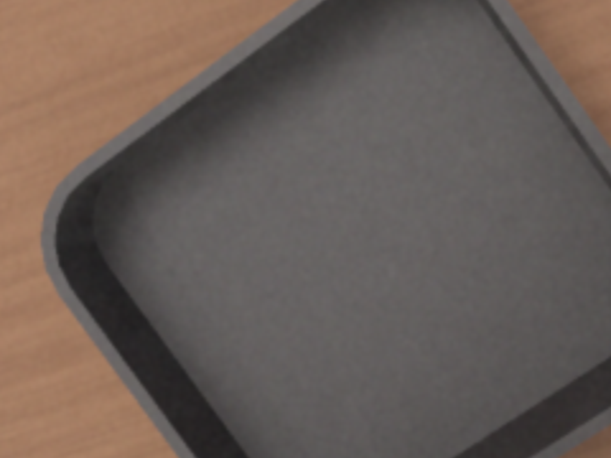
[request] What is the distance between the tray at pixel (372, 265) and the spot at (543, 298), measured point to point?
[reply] ~36mm.
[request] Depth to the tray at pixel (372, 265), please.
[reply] ~258mm.
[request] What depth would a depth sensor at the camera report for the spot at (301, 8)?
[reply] ~224mm.
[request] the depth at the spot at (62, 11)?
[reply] ~259mm.
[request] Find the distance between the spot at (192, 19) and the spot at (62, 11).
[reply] ~28mm.
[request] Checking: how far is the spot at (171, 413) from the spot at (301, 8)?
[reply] ~84mm.
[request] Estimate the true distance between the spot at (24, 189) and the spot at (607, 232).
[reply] ~125mm.
